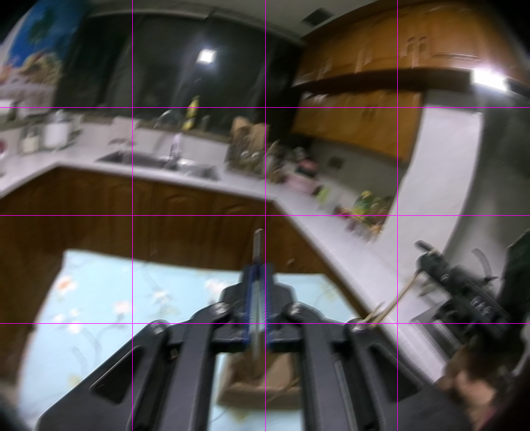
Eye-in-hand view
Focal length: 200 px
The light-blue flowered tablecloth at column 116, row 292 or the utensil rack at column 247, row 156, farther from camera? The farther one is the utensil rack.
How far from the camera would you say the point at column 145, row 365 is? 4.1 cm.
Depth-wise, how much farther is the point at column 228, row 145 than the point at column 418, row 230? 91.6 cm more distance.
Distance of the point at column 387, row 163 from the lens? The point at column 387, row 163 sits about 99.2 cm away.
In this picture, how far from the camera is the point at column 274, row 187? Approximately 153.8 cm.
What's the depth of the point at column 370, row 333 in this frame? That's 5.4 cm.
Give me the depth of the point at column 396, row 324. It's 41.3 cm away.
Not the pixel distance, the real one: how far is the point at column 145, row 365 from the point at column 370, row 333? About 7.2 cm, straight-line.
